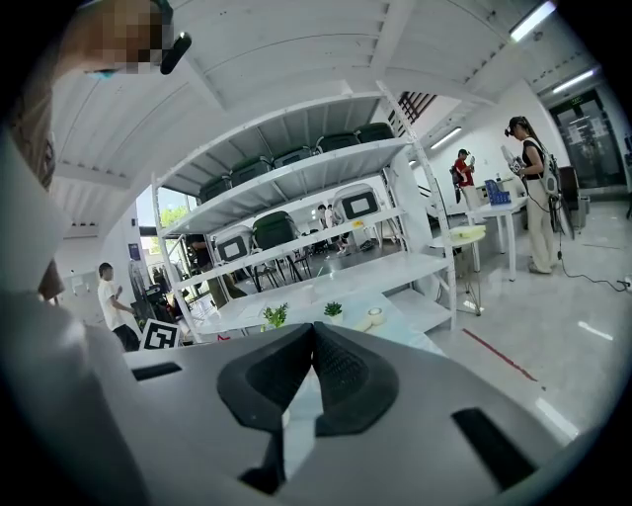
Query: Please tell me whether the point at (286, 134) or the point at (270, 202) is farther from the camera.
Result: point at (270, 202)
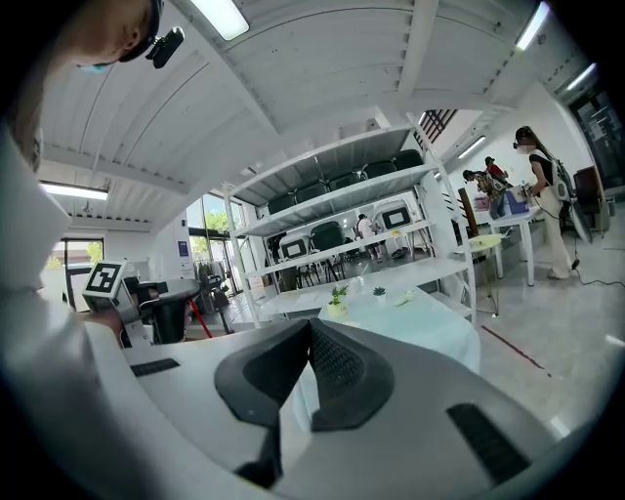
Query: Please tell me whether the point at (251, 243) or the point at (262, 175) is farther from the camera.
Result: point at (251, 243)
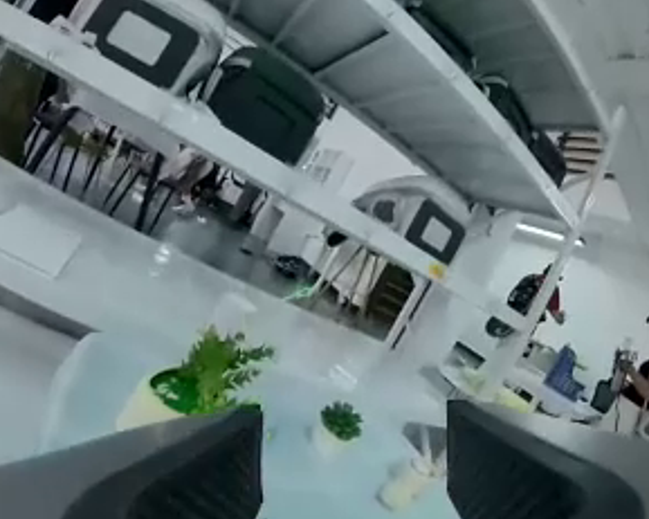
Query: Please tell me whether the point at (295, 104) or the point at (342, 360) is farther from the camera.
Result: point at (342, 360)
